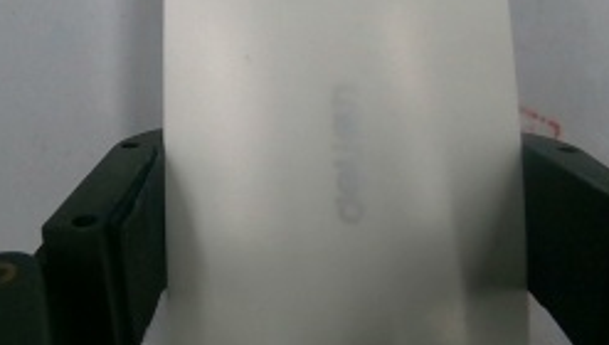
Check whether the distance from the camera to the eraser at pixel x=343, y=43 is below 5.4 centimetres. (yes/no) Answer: no
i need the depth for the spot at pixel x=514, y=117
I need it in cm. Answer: 9 centimetres
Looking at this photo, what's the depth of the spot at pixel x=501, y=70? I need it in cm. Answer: 9 centimetres
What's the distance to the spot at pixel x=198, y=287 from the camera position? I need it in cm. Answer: 9 centimetres
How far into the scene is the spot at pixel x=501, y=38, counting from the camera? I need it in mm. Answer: 87 millimetres
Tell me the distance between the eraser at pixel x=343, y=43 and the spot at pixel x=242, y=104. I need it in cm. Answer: 2 centimetres
